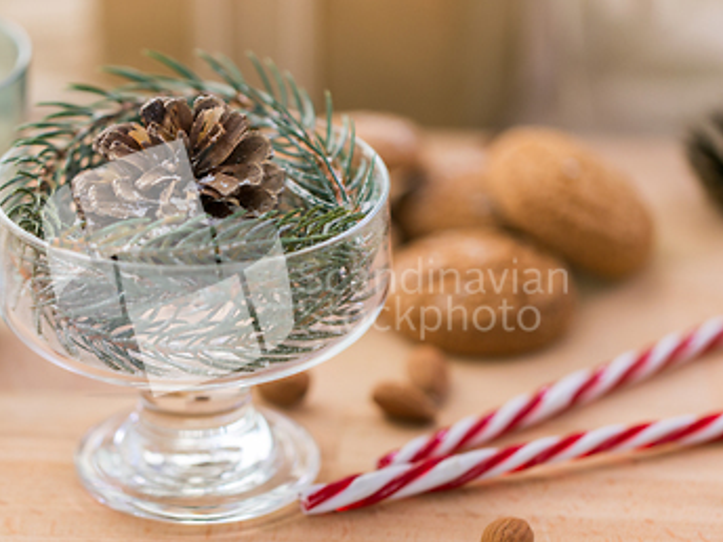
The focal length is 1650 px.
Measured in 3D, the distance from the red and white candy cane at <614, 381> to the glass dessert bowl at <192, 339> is 147mm.
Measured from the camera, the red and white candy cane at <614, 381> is 471mm away.
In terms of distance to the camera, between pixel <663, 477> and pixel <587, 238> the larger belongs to pixel <587, 238>.
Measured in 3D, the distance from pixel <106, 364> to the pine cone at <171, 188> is 45mm.
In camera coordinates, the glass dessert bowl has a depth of 382mm.
